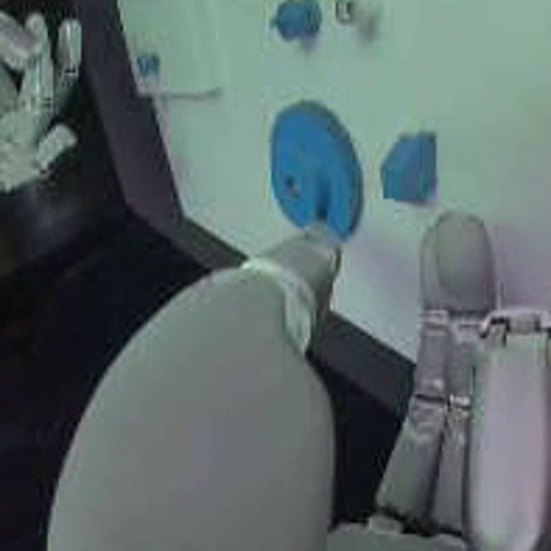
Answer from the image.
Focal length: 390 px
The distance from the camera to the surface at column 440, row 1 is 4.8 inches.
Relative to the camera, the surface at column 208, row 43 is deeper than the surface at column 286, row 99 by 1.5 inches.
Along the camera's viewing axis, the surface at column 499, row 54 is 4.4 inches out.
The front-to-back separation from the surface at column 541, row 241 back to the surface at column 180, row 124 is 9.2 inches.
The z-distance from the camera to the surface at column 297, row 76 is 8.2 inches.
